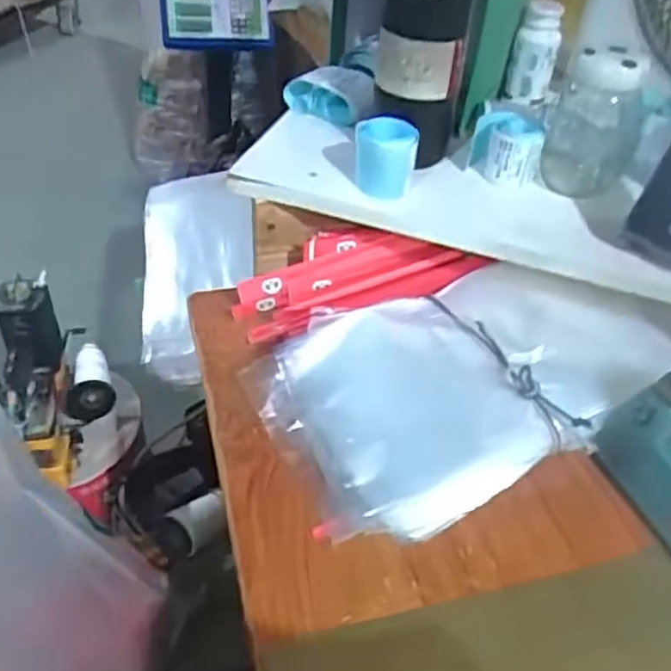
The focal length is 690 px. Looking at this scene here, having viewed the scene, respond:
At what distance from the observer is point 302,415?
575 mm

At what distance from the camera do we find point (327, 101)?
74.8 cm

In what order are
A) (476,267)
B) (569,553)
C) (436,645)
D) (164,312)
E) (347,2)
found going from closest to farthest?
(436,645)
(569,553)
(476,267)
(347,2)
(164,312)

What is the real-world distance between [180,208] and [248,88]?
796 mm

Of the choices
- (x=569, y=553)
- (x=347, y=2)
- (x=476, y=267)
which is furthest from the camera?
(x=347, y=2)

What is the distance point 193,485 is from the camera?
1.003 m

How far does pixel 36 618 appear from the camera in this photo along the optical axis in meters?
0.760

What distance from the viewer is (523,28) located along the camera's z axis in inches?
29.20

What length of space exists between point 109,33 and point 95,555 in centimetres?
190.6

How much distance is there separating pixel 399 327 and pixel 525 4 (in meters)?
0.384

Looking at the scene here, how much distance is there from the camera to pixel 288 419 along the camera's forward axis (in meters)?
0.579

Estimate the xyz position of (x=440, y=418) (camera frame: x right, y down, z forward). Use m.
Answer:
(0.085, 0.068, 0.556)

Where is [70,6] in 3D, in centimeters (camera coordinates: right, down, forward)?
(-86.6, -107.6, 226.5)

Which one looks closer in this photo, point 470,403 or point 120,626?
point 470,403

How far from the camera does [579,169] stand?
684mm

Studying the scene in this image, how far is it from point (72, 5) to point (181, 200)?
1.520m

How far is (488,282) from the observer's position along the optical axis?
2.119 ft

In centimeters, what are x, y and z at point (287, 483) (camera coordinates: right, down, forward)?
(-3.8, 11.7, 54.1)

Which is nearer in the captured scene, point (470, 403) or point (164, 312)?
point (470, 403)

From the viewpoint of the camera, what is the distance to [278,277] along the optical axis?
67.9cm

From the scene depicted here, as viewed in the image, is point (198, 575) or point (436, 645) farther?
point (198, 575)

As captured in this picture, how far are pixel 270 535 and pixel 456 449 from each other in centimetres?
15.8

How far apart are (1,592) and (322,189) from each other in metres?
0.554
